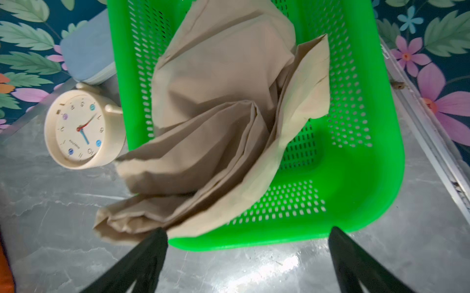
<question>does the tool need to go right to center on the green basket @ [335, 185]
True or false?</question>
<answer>True.</answer>
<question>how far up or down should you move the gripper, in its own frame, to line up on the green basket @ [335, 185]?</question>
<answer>4.1 cm down.</answer>
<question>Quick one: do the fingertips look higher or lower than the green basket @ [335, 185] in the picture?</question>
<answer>Lower.</answer>
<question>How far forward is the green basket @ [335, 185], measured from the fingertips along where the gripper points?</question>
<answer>8.6 cm.</answer>
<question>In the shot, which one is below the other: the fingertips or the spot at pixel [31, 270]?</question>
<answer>The spot at pixel [31, 270].</answer>
